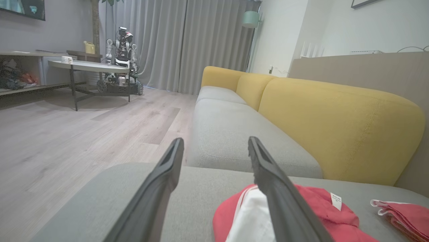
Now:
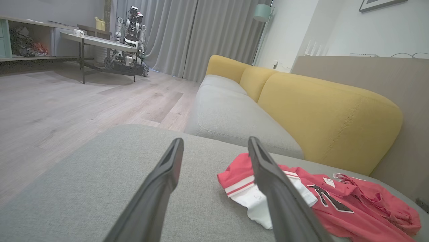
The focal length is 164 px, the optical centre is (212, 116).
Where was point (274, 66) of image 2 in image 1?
[270, 71]
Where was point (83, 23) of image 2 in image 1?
[72, 48]
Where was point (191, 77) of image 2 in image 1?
[187, 90]
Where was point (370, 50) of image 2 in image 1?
[370, 46]
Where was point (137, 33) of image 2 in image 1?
[128, 53]
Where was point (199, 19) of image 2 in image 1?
[189, 32]
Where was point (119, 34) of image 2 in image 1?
[110, 56]
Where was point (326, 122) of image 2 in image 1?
[342, 131]
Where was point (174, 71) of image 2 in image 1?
[168, 85]
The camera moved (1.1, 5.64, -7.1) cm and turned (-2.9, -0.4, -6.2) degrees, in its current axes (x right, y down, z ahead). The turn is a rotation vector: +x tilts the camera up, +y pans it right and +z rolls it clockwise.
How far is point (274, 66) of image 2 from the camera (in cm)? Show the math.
Same point in image 1: (270, 71)
Lens distortion: small
Corrected for the turn = (270, 71) rotated by (2.9, 0.4, 6.2) degrees = (277, 69)
Shift in x = 277 - 274 = 3 px, too small to triangulate
Estimated depth ≈ 209.0 cm
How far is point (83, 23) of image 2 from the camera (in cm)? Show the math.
Same point in image 1: (72, 48)
Lens distortion: too large to triangulate
Estimated depth ≈ 224.0 cm
